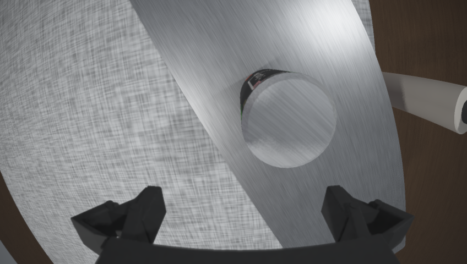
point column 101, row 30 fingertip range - 10.9 in
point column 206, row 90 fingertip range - 6.6 in
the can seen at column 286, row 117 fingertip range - 2.3 in
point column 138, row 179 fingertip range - 9.2 in
